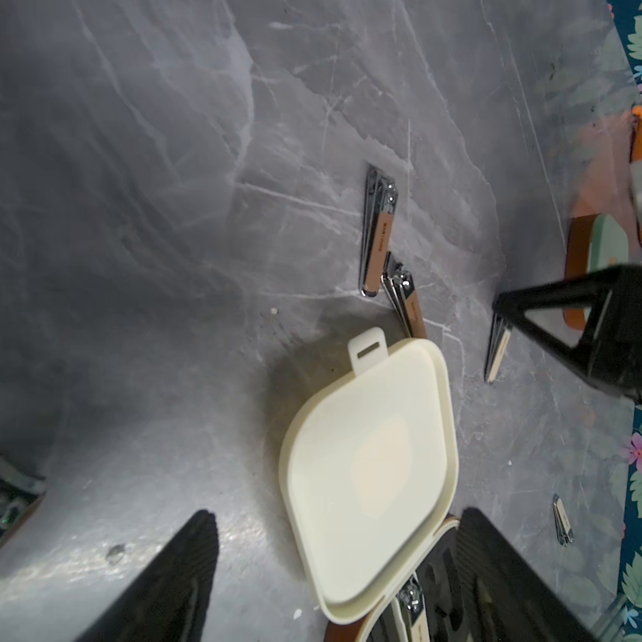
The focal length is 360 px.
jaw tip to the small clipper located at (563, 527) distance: 40.0cm.
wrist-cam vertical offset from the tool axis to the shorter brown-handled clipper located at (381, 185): Up: 6.5cm.
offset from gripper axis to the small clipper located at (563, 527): Right: 23.4cm / down: 26.6cm.
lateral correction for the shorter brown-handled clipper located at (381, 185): Right.
